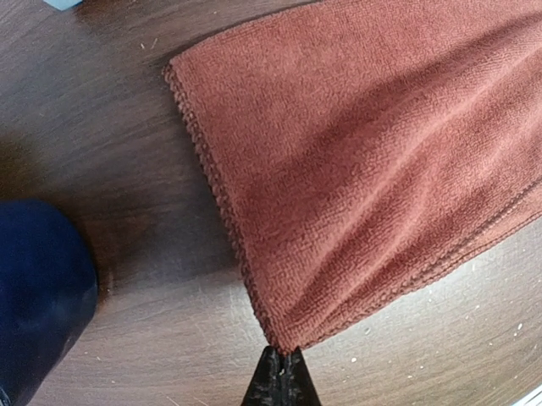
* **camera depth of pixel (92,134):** 115 millimeters.
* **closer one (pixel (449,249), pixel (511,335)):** Pixel (449,249).
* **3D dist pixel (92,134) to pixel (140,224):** 51 millimeters.
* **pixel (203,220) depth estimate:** 125 millimeters.
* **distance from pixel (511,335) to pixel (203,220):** 231 millimeters.
